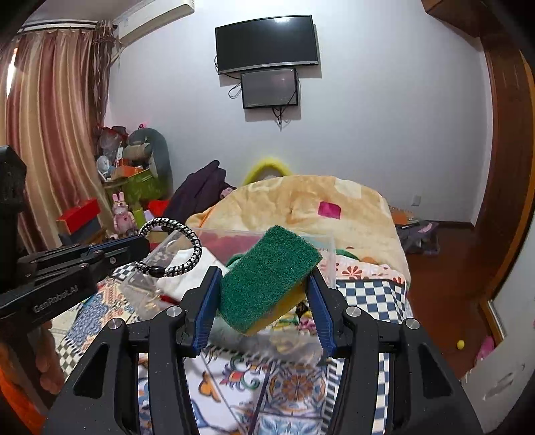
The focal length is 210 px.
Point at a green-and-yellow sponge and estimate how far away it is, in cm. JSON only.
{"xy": [262, 286], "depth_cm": 10.5}
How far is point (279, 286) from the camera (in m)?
0.104
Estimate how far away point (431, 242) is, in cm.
114.5
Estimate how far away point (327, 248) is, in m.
0.279
